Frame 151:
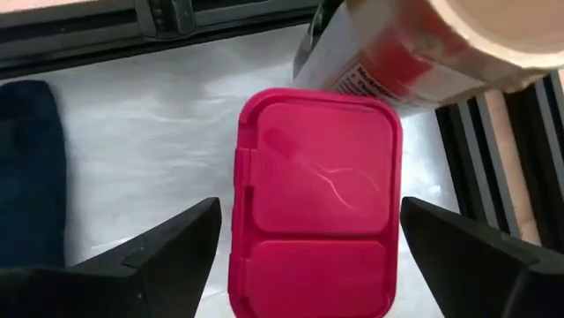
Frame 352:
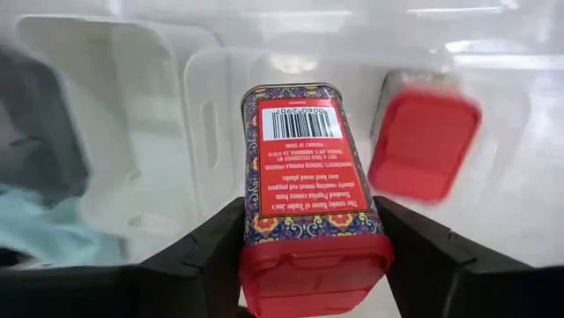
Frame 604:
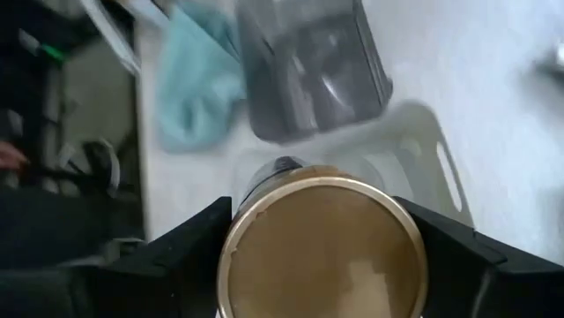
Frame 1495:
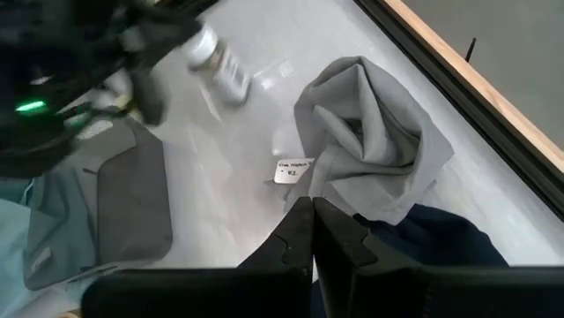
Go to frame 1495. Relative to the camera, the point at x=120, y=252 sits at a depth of 38 cm.
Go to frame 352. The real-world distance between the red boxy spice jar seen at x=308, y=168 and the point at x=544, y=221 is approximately 26 cm.
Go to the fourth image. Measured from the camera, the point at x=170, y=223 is 37 cm away.
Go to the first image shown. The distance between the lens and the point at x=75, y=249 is 14 cm.
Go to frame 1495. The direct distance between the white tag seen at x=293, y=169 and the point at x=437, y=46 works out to 21 cm.
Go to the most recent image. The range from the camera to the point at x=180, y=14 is 30 cm.
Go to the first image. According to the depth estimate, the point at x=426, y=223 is 9 cm from the camera.
